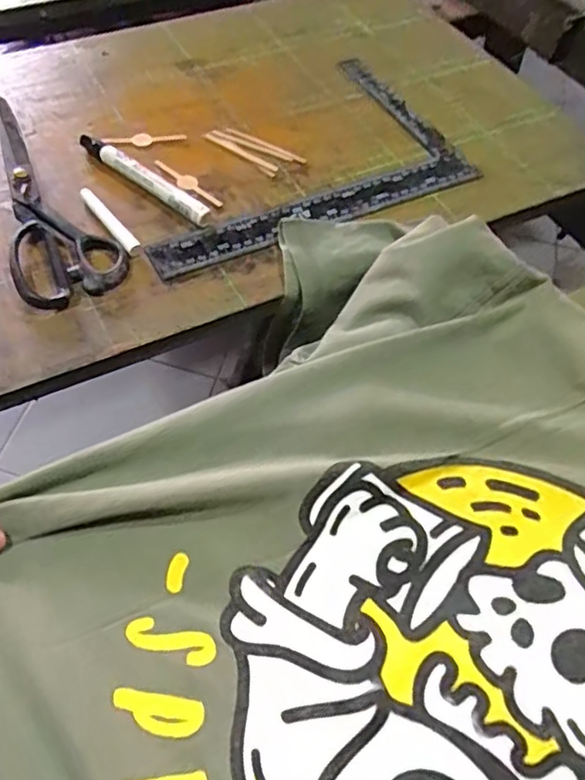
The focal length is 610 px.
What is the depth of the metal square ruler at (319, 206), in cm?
54.0
